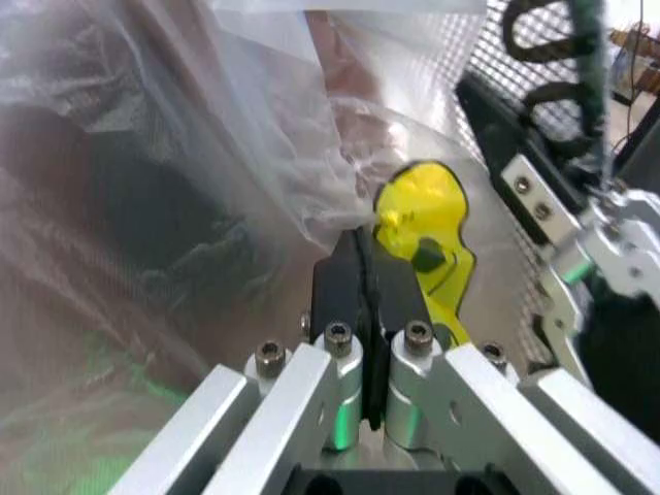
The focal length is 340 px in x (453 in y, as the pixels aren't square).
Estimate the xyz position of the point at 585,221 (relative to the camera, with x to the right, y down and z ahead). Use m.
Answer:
(0.097, -0.008, 0.124)

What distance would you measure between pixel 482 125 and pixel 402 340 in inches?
3.77

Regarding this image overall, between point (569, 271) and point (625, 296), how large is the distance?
0.017 m

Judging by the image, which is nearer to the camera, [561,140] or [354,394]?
[354,394]

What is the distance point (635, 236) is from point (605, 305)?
0.068 feet

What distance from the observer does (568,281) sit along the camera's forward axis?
126 mm

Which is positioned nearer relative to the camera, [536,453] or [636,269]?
[536,453]

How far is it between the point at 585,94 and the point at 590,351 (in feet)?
0.228

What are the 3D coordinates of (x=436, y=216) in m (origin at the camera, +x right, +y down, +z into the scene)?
(0.048, -0.011, 0.146)

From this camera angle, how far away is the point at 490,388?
68 millimetres

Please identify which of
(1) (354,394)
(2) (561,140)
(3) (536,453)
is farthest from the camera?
(2) (561,140)

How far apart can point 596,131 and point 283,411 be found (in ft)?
0.430

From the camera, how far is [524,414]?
0.207 ft

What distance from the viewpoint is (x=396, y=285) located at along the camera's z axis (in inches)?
4.38

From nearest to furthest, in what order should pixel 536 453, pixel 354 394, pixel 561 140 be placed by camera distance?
pixel 536 453
pixel 354 394
pixel 561 140

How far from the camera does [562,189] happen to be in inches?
5.05

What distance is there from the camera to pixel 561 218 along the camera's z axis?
129mm

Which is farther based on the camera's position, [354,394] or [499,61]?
[499,61]

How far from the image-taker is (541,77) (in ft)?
0.411

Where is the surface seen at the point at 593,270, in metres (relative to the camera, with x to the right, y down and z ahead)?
(0.098, 0.006, 0.122)

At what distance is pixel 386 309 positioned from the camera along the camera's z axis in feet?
0.337

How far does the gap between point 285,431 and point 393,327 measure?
0.045 meters

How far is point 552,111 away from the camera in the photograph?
0.128 meters
